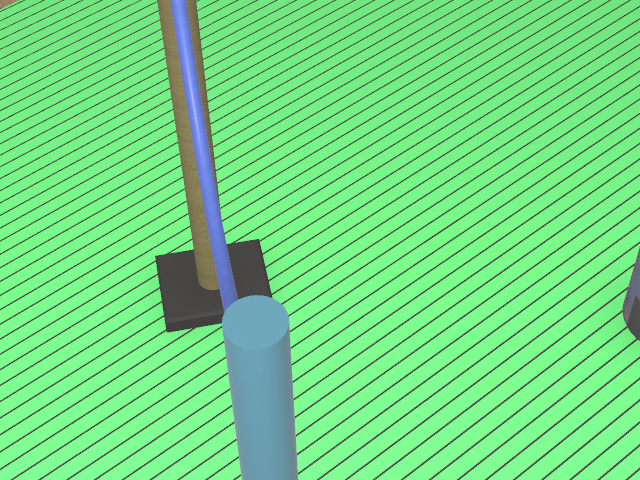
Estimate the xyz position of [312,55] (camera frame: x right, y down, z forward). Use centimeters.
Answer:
(-0.7, -16.2, 105.6)

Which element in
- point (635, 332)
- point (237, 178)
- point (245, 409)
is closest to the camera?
point (245, 409)

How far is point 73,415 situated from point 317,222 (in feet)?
0.79

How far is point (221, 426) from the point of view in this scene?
0.81 meters

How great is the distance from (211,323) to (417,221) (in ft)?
0.60

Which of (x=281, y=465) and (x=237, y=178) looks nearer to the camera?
(x=281, y=465)

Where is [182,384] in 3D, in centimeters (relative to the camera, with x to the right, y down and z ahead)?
(-9.5, 10.0, 83.3)

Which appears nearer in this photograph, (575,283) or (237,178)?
(575,283)

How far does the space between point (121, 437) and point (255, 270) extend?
0.518 ft

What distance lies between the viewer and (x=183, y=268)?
881 millimetres

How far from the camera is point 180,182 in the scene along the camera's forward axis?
0.96m

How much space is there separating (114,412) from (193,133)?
0.24 m

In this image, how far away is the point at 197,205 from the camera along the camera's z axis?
799 mm

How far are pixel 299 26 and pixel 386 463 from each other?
1.485ft

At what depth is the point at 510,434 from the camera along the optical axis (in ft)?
2.63

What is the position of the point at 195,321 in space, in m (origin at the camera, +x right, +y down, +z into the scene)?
(-0.089, 0.058, 0.856)

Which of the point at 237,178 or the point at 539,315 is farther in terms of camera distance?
the point at 237,178

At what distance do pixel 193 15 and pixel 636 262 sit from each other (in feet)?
1.15

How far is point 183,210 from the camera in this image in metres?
0.94

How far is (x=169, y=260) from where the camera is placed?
0.89 metres

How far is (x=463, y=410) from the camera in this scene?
81.5 centimetres

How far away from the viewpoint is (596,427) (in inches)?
31.70

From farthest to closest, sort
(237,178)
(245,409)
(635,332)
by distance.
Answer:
(237,178) > (635,332) > (245,409)
